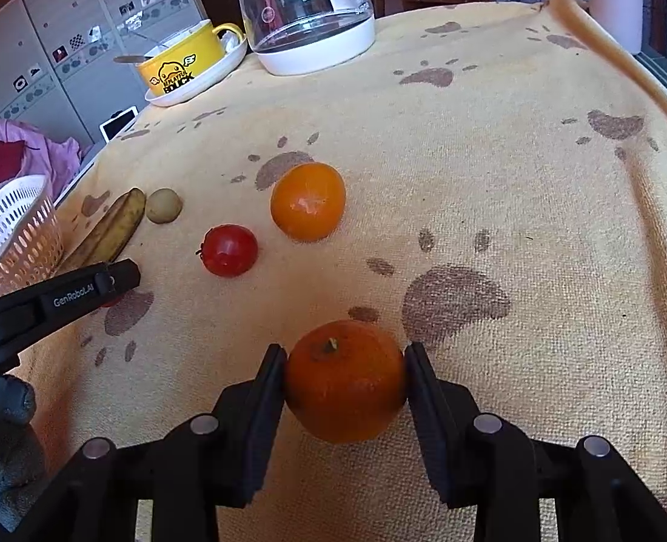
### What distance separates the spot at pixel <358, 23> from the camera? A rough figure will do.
346 mm

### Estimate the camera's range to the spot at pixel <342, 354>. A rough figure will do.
103 mm

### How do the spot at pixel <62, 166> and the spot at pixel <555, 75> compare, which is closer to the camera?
the spot at pixel <555, 75>

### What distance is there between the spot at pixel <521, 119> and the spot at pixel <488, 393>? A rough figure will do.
184 mm

